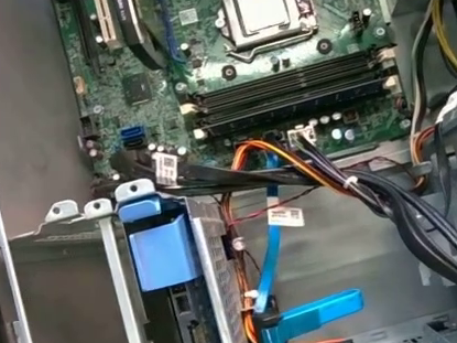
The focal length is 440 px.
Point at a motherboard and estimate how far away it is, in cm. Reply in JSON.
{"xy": [200, 52], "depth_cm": 33.2}
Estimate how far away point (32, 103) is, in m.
0.277
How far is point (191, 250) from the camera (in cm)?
19.8
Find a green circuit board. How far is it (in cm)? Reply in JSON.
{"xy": [122, 93], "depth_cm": 33.3}
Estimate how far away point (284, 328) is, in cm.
23.1
